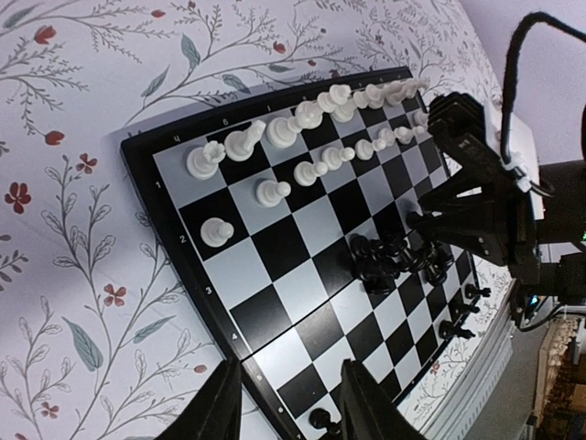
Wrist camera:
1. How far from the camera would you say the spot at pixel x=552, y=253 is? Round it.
Maybe 60 cm.
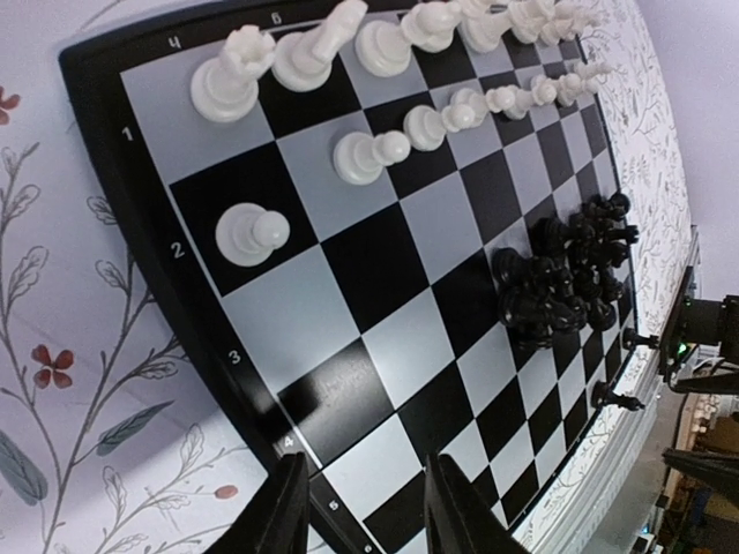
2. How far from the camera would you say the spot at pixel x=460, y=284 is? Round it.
Maybe 14 cm.
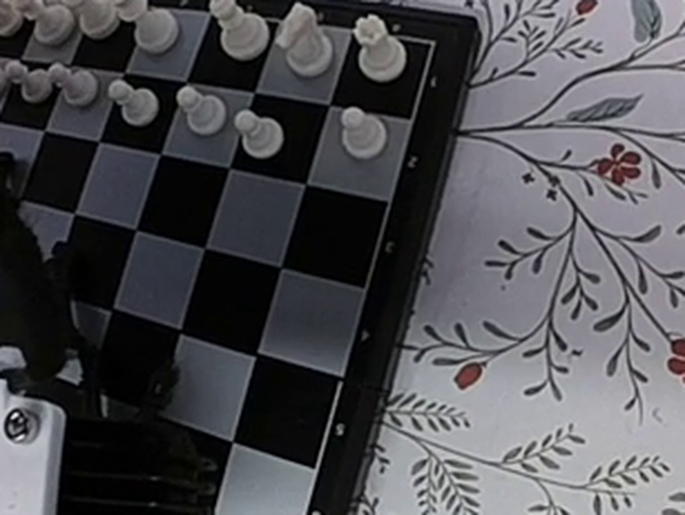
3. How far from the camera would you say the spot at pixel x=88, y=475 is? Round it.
Maybe 13 cm.
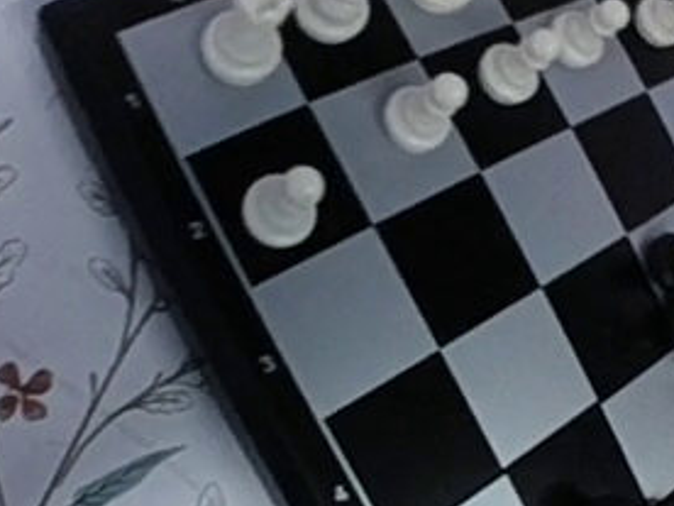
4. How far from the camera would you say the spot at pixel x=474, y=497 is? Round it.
Maybe 18 cm.
